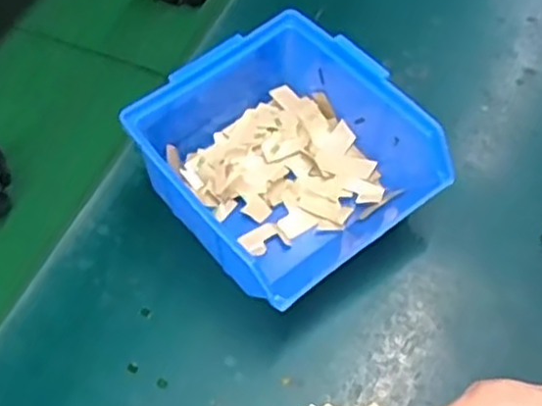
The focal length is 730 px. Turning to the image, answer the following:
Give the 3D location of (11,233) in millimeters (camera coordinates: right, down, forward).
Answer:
(-160, 19, 446)

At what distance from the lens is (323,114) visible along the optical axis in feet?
1.459

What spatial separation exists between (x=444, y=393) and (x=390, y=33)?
0.799 feet

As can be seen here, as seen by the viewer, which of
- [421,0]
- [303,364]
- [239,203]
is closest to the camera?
[303,364]

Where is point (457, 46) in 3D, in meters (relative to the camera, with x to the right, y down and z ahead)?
(0.122, -0.103, 0.494)

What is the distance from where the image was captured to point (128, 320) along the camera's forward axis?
0.388 meters

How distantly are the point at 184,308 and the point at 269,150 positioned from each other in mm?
105

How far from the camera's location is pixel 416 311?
1.288ft

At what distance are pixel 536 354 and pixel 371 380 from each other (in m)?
0.086

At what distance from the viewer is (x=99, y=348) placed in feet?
1.240

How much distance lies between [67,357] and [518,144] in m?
0.290

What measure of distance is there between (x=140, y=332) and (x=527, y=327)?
8.01 inches

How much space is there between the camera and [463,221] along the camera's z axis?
0.420 meters

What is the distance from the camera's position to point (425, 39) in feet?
1.626

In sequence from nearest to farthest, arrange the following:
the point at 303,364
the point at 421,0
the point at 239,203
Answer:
the point at 303,364 < the point at 239,203 < the point at 421,0

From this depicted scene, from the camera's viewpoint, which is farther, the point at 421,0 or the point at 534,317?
the point at 421,0

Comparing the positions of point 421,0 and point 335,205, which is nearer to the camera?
point 335,205

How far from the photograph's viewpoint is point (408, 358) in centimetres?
37.7

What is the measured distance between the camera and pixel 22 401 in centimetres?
36.2

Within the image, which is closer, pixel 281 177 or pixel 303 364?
pixel 303 364

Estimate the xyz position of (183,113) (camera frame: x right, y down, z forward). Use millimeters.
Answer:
(-52, -53, 438)

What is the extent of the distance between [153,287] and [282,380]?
0.285 feet

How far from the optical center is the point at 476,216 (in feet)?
1.383
